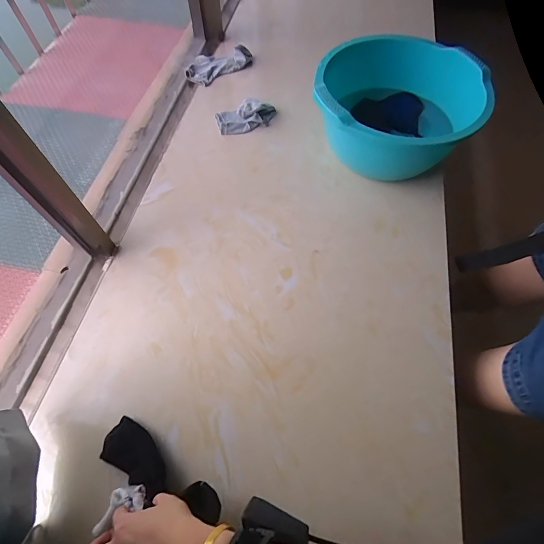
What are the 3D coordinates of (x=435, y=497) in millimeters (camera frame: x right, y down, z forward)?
(234, 321, 455)

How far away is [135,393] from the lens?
1.675ft

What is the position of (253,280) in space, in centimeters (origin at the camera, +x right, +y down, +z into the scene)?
(-3.6, 1.7, 61.8)

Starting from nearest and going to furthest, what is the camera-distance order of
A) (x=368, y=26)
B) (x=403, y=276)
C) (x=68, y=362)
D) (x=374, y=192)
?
(x=68, y=362) < (x=403, y=276) < (x=374, y=192) < (x=368, y=26)

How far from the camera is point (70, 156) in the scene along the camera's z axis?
0.87 meters

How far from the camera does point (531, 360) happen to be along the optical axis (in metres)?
0.51

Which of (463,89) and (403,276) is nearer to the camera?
(403,276)

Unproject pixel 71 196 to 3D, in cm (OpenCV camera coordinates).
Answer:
(-32.7, -12.2, 51.8)

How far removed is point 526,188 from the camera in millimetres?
2031

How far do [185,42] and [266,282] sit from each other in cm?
89.0

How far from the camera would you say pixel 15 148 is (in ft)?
1.39

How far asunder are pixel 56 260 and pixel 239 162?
44.6 centimetres

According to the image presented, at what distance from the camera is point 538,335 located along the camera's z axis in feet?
1.68

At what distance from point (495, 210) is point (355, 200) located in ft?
6.26

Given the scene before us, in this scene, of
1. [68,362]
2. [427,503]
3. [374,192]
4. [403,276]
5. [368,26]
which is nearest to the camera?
[427,503]

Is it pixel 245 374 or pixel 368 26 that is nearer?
pixel 245 374

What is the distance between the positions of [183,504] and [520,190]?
2514mm

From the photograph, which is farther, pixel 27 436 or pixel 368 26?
pixel 368 26

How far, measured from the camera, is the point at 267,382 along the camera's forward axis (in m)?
0.53

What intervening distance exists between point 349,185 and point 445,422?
0.51 metres

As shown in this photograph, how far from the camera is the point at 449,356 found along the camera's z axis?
539mm

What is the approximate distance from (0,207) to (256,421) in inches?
30.65

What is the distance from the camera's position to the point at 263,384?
1.724ft
